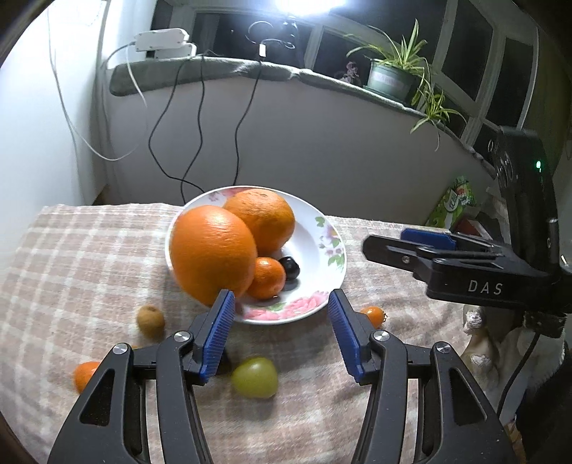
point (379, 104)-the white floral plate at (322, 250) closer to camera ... The white floral plate at (322, 250)
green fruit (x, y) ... (255, 377)
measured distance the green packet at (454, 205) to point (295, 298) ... 83.9 cm
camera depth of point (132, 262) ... 18.7 cm
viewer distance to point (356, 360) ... 6.7 cm
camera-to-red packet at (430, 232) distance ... Not visible
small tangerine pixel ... (268, 277)
